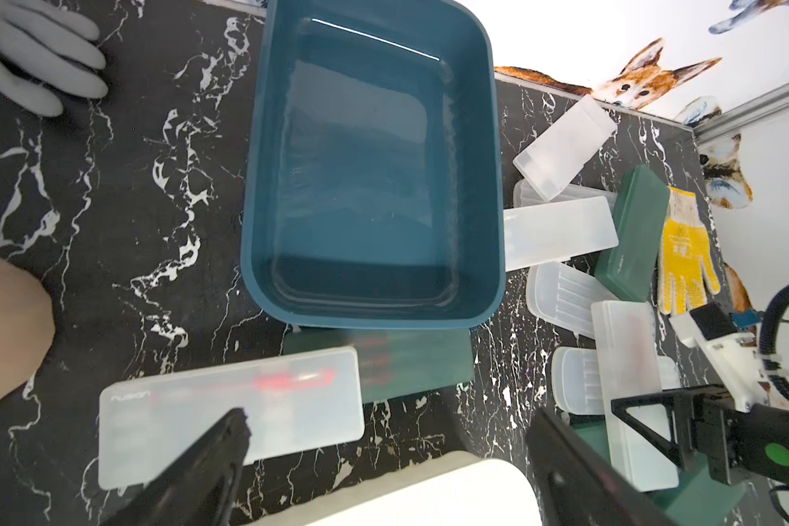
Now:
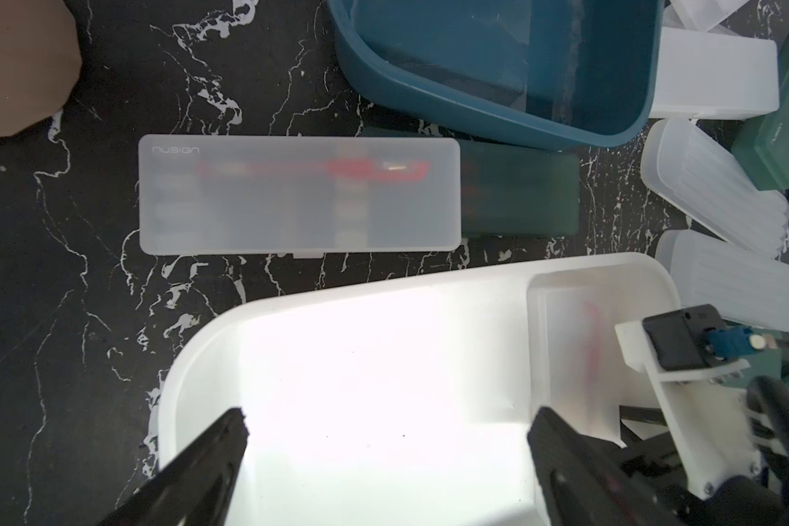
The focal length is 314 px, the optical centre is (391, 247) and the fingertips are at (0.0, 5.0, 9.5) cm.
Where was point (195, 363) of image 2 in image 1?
out of view
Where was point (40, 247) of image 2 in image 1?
[10, 494]
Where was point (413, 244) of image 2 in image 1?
[327, 439]
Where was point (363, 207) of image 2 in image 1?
[286, 412]
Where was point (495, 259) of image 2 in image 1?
[413, 408]
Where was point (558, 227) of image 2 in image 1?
[457, 379]
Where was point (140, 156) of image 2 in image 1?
[101, 406]
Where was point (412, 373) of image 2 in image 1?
out of view
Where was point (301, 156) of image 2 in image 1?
[233, 379]
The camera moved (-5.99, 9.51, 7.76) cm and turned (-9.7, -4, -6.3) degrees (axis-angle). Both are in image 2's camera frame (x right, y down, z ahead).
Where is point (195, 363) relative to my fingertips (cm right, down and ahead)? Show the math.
Same point in image 1: out of view, so can't triangulate
Depth by eye: about 15.4 cm
Right of the camera: about -9.6 cm
Down from the camera: about 5.3 cm
Offset = (right, down, depth) - fingertips = (-9.6, 5.3, 15.4) - (0.0, 5.0, 9.5) = (-9.6, 0.3, 5.9) cm
Between the fingers? no
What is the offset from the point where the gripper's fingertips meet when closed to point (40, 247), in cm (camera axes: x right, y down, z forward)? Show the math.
Same point in image 1: (10, 494)
Lens distortion: small, but non-square pixels can throw off triangulation
Depth by eye: about 19.0 cm
Right of the camera = (x - centre x) * depth / focal length = (40 - 391) * 19.0 / 314 = -21.2 cm
Down from the camera = (y - centre y) * depth / focal length = (247 - 247) * 19.0 / 314 = 0.0 cm
Offset = (right, down, depth) - fingertips = (-21.2, 0.0, 19.0) - (0.0, 5.0, 9.5) = (-21.2, -5.0, 9.5) cm
Between the fingers? no
